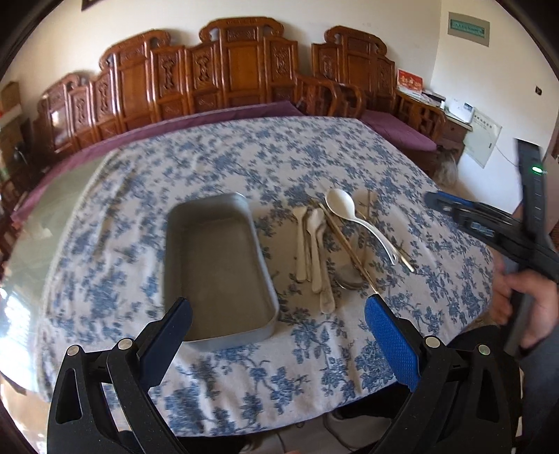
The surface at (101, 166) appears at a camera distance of 50.1 cm.
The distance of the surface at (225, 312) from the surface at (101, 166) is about 66.7 cm.
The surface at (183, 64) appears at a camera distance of 89.4 cm.
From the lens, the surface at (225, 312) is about 25.3 cm away.
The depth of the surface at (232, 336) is 18.8 cm.
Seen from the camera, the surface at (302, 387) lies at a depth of 19.7 cm.
